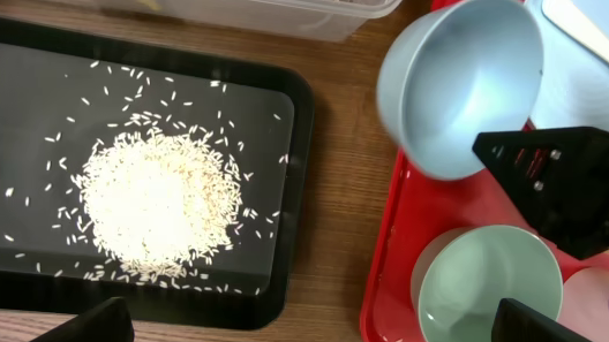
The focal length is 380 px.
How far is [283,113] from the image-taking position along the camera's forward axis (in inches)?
11.60

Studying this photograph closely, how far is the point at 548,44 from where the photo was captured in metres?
0.317

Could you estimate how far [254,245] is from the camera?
29.9cm

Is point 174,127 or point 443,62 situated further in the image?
point 174,127

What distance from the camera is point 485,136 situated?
0.829 feet

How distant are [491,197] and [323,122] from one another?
0.161m

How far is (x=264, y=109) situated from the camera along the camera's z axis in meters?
0.293

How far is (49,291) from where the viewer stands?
27.8cm

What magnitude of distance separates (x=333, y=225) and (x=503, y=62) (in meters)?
0.173

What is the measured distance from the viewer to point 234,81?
0.286m

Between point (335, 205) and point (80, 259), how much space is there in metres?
0.201

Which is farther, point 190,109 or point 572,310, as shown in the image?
point 572,310

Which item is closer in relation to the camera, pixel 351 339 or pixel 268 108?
pixel 268 108

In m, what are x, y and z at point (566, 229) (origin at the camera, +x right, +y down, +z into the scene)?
(0.146, 0.033, 0.201)

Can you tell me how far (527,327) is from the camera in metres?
0.078

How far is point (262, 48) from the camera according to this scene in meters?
0.293

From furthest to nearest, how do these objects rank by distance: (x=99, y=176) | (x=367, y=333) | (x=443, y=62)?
(x=367, y=333), (x=99, y=176), (x=443, y=62)

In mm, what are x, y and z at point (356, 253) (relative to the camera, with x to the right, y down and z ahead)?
(44, 70, 311)

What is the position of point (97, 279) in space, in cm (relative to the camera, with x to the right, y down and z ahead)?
(-15.9, 8.3, 28.8)

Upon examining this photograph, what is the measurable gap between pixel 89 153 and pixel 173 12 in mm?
120

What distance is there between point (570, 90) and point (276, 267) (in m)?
0.296

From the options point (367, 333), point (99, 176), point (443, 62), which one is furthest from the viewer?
point (367, 333)

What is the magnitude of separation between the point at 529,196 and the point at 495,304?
144mm
